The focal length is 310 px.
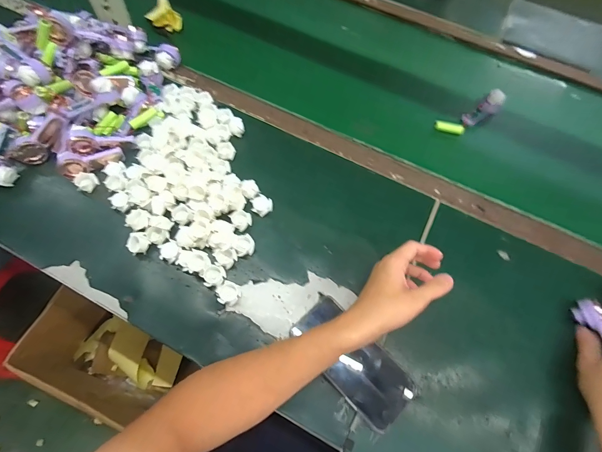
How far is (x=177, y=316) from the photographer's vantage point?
416 millimetres

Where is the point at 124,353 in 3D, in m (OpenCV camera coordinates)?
(-0.521, 0.378, 0.890)

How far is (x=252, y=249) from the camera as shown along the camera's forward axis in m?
0.46

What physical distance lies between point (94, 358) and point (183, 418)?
2.699 feet

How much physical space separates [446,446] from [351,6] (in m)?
0.91

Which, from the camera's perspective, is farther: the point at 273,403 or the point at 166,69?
the point at 166,69

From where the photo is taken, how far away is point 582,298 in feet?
1.47

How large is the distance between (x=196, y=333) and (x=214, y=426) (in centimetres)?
12.0

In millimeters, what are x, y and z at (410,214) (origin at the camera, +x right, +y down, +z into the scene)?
(196, -19, 564)

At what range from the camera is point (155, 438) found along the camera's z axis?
1.001 feet

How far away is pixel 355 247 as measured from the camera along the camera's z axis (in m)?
0.48

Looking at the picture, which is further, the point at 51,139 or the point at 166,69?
the point at 166,69

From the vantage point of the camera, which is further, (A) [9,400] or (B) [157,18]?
(A) [9,400]

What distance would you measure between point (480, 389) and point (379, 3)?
862 mm

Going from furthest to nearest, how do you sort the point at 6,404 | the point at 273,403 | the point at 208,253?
the point at 6,404 > the point at 208,253 > the point at 273,403

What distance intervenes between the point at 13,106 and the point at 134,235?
302mm

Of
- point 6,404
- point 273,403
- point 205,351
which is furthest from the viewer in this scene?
point 6,404

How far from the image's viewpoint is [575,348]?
42.4cm

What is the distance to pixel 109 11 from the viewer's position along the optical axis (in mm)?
547

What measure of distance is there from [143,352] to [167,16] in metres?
0.88

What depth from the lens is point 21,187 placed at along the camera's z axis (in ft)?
1.66

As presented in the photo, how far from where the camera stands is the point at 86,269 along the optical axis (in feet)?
1.44

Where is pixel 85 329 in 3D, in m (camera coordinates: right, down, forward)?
(-0.606, 0.290, 0.847)
